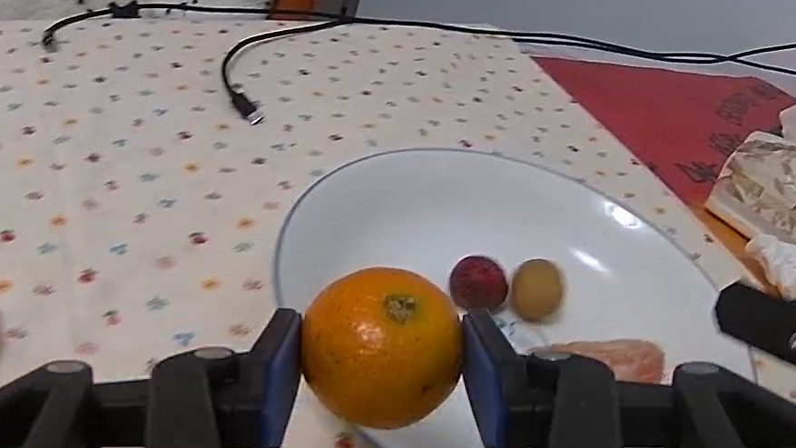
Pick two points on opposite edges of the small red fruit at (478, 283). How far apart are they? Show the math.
True size: about 2.5 cm
Opposite edges: (448, 282), (507, 284)
Size in pixels = sqrt((507 - 448)^2 + (284 - 282)^2) = 59 px
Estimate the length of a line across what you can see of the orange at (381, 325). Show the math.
True size: about 3.5 cm
Opposite edges: (381, 267), (381, 428)
Size in pixels = 428 - 267 = 161 px
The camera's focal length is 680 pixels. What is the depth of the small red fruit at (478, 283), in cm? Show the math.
Depth = focal length * true size / size in pixels = 680 * 2.5 / 59 = 28.8 cm
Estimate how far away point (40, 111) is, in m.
0.341
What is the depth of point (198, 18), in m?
0.499
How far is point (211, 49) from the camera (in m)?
0.454
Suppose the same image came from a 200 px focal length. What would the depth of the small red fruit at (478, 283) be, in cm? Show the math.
Depth = focal length * true size / size in pixels = 200 * 2.5 / 59 = 8.5 cm
